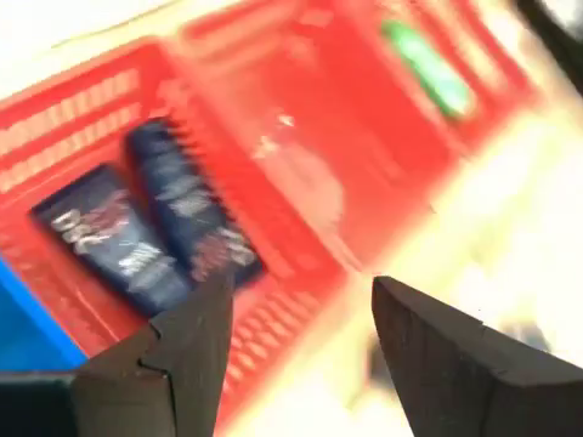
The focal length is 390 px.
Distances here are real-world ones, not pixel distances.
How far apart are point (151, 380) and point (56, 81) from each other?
6.09 inches

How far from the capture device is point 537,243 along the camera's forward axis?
354mm

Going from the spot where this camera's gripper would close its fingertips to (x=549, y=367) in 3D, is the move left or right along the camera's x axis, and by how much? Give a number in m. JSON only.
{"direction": "right", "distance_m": 0.036}

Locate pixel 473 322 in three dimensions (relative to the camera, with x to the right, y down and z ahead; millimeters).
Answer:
(35, 20, 78)

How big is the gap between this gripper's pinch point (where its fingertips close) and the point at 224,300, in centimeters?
2.9

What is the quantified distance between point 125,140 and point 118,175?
1.9 centimetres

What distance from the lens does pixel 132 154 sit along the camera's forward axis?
203 mm

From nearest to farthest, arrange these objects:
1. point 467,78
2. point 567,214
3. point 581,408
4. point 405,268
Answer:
point 581,408, point 405,268, point 467,78, point 567,214

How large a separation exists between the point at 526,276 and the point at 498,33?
25.7 cm

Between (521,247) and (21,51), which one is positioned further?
(521,247)

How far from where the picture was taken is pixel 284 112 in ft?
0.89

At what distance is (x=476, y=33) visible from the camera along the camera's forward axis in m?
0.31

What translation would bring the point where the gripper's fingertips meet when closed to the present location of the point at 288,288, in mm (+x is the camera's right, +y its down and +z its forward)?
(-6, 22, 127)

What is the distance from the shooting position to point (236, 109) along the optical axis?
25.3cm

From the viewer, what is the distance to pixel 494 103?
0.32 metres

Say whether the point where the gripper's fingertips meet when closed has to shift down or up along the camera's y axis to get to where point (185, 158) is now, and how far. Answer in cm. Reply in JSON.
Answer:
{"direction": "up", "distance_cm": 5.2}

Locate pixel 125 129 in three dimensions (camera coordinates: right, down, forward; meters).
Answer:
(-0.090, -0.048, 0.207)

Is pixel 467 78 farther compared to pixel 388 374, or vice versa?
pixel 467 78

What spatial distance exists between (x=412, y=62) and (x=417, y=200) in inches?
4.17

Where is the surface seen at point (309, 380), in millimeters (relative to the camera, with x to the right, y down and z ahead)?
(10, 94, 228)

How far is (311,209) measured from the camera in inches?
10.16

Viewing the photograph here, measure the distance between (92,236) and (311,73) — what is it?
18.2 cm

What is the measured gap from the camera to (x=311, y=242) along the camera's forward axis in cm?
20.3

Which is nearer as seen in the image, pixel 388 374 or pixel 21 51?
pixel 21 51

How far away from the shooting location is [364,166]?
0.29m

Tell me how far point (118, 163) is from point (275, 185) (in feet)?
0.29

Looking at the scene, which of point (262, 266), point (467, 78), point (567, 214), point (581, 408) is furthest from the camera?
point (567, 214)
